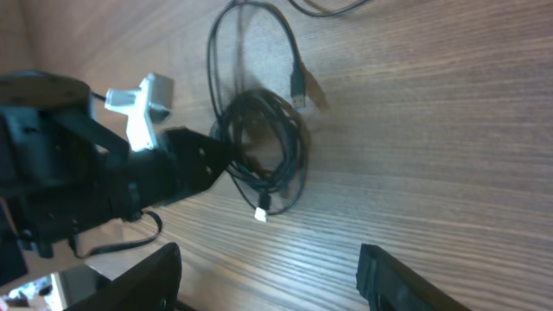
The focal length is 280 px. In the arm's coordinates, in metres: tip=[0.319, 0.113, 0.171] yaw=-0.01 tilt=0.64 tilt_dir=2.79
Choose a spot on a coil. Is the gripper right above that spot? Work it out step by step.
Coil: at (263, 148)
Where the gripper would land: (397, 157)
Offset right in the picture ≈ -0.147 m
Offset up in the picture ≈ -0.011 m, after correcting for the viewing angle (in raw pixels, the point is above the landing spot)
Picture right, in the arm's axes = (cos(yaw), sin(yaw)) = (cos(-0.01), sin(-0.01)) = (1.000, -0.010)
Picture up, in the arm's axes = (-sin(yaw), cos(yaw)) = (0.010, 1.000)
Move = offset right · picture right + offset up · picture up = -0.147 · (1.000, -0.010) + (-0.011) · (0.010, 1.000) = (-0.147, -0.010) m
Goal = tip + move = (0.319, 0.113) + (-0.147, -0.010) = (0.172, 0.103) m
Distance to move = √((-0.147)² + (-0.010)²) = 0.147 m
Lined up (within 0.02 m)? 0.147 ≥ 0.02, so no
